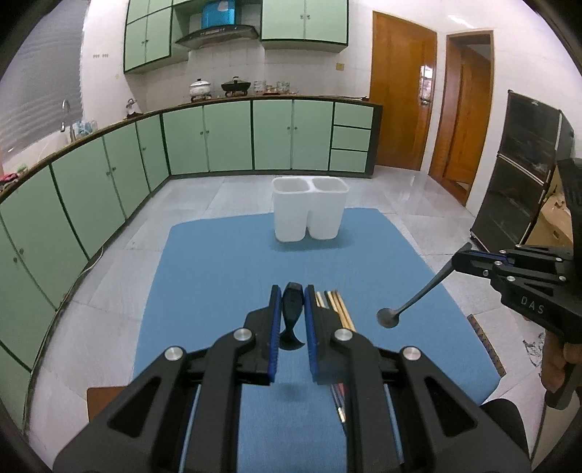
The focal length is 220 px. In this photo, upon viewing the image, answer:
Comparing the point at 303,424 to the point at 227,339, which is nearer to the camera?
the point at 227,339

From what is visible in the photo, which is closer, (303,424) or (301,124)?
(303,424)

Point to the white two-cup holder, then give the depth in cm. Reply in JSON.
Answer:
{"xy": [309, 215], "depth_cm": 45.8}

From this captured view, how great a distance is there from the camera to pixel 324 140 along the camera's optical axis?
1937mm

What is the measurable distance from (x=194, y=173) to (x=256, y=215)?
1.907 meters

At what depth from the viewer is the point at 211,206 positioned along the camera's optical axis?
1637mm

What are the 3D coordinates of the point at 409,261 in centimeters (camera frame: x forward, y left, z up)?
(45.0, -26.1, -5.0)

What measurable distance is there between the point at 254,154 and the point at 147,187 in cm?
106.8

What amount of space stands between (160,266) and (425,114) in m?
3.092

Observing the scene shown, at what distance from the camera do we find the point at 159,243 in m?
1.256

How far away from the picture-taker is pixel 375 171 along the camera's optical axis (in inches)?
94.27

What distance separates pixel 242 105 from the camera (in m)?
1.718

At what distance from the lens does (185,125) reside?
1.786 metres

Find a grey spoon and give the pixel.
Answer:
(418, 297)

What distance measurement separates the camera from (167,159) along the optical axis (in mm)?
1975

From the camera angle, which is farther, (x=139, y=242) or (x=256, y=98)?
(x=256, y=98)

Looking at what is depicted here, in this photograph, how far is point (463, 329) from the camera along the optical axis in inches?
11.64

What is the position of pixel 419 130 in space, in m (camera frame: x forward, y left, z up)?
(2.294, -1.636, 1.398)

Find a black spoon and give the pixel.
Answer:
[291, 320]

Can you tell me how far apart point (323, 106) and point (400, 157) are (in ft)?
4.593

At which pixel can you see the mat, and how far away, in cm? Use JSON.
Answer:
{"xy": [218, 273], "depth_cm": 40.7}
